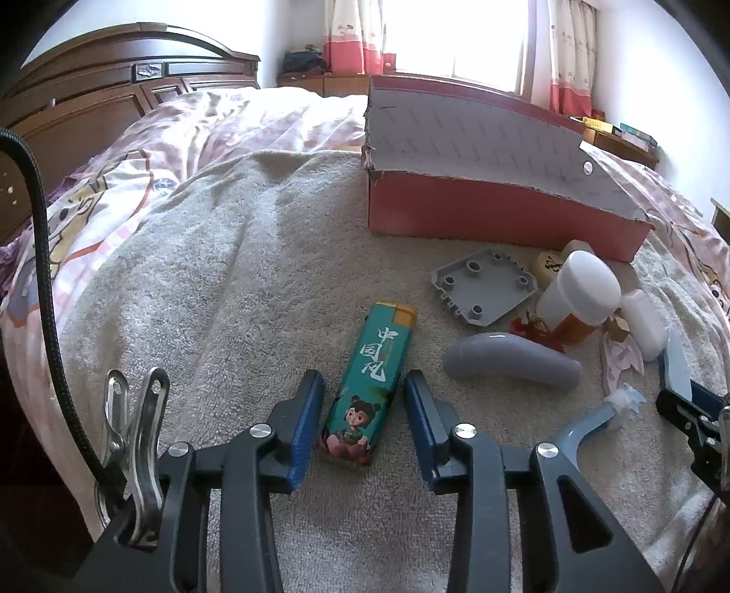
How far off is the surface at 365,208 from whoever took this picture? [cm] The depth is 20.9 cm.
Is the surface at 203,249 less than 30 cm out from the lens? Yes
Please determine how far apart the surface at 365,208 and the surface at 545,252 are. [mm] It's about 140 mm.
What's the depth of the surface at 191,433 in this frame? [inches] 3.7 in from the camera.
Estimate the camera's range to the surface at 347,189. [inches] Roughly 8.9 in from the viewpoint.
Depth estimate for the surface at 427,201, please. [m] About 0.162 m.
